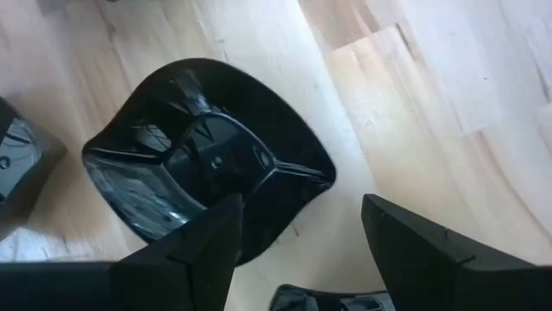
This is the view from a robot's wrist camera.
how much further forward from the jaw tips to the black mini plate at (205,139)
about 0.9 in
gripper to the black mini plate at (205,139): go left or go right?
left
